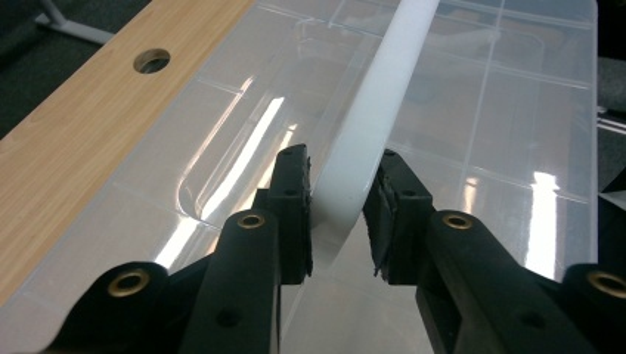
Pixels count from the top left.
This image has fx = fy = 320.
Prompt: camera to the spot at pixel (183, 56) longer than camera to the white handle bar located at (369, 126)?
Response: yes

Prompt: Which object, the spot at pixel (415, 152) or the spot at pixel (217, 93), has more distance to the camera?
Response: the spot at pixel (217, 93)

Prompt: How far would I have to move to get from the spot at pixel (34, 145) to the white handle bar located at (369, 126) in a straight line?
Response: 42.9 cm

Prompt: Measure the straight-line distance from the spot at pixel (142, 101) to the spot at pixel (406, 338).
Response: 38.8 cm

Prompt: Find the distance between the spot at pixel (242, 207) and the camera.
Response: 31.7 cm

